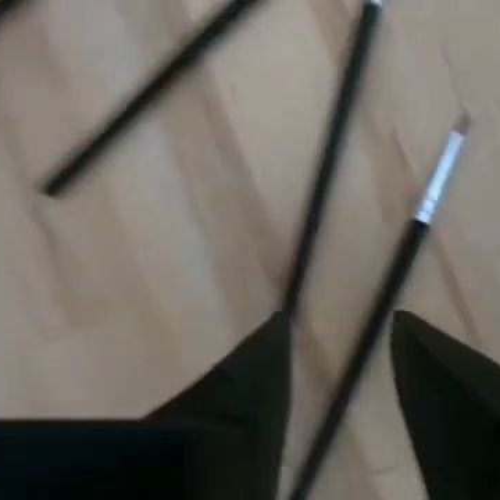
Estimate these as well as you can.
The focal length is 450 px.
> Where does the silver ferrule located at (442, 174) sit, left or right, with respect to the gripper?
Right, I think.
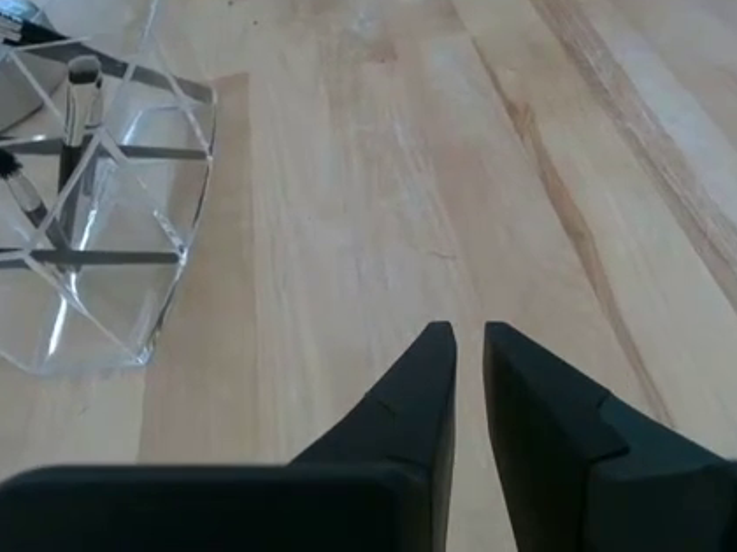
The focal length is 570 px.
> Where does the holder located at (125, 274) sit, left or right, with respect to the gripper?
Left, I think.
